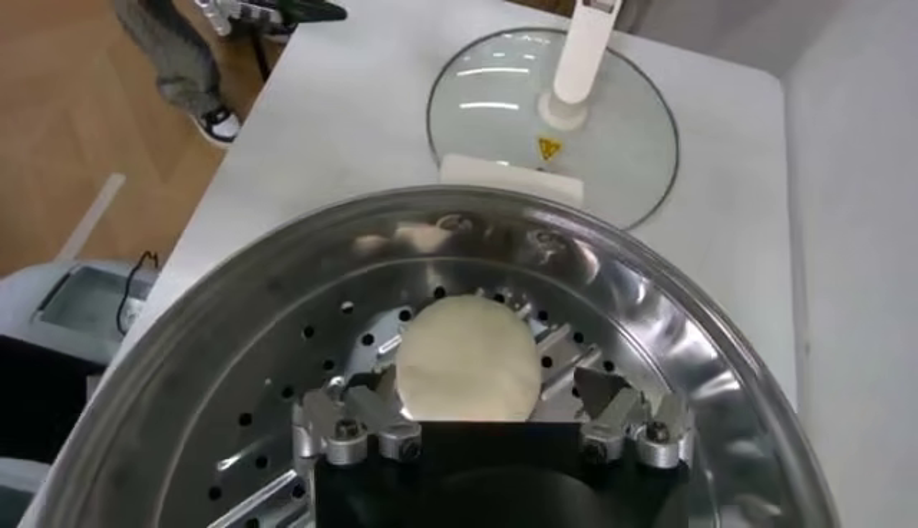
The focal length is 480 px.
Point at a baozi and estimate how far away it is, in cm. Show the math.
Location: (466, 362)
Edge pixels: (395, 357), (540, 357)
Size in pixels = 540 - 395 = 145 px
Actual size ≈ 7.4 cm
Depth = focal length * actual size / size in pixels = 480 * 7.4 / 145 = 24.5 cm
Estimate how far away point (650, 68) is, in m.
0.593
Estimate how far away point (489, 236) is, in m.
0.254
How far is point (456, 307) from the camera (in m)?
0.245
